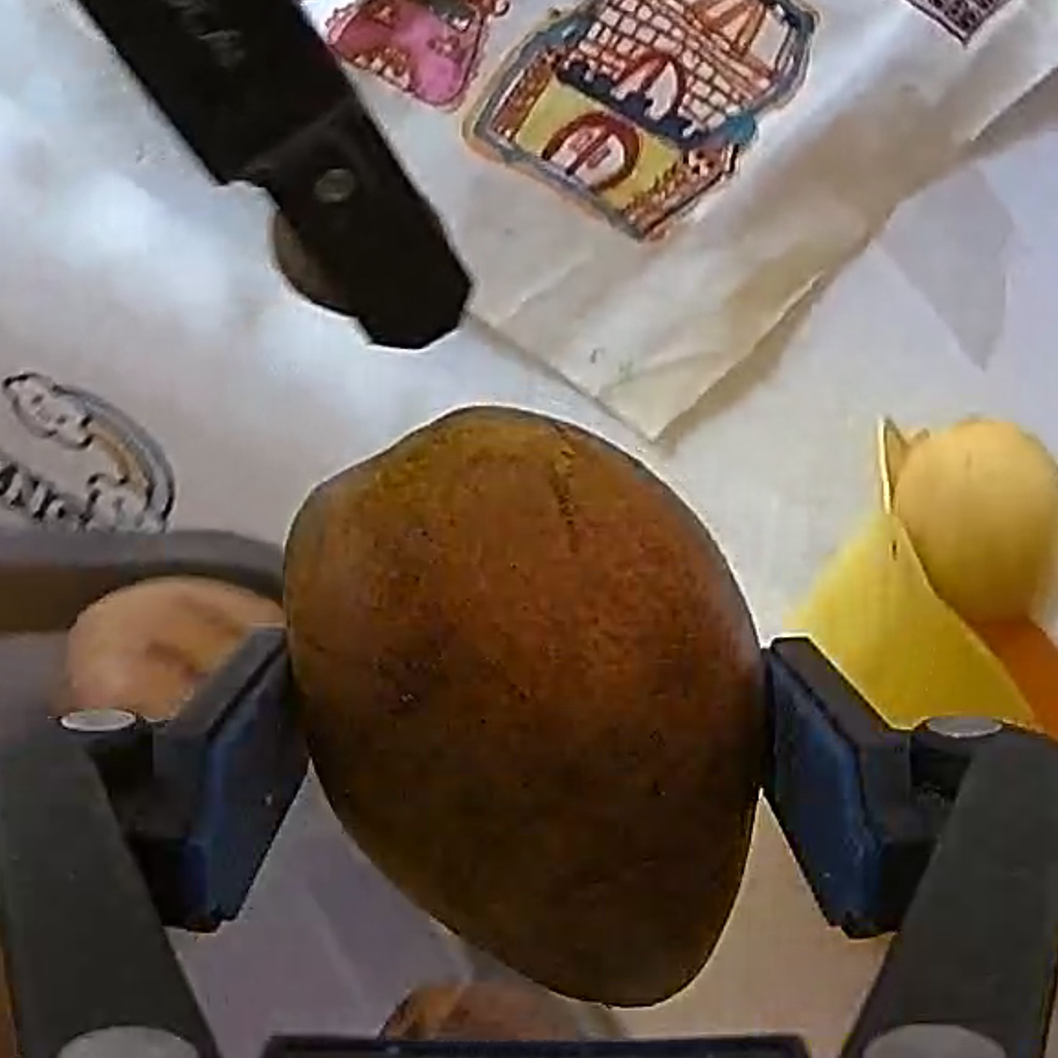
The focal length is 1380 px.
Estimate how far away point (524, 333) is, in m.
0.48
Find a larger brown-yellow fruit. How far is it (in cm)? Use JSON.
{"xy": [522, 641], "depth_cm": 12.3}
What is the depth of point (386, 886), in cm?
29.2
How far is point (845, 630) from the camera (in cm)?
41.7
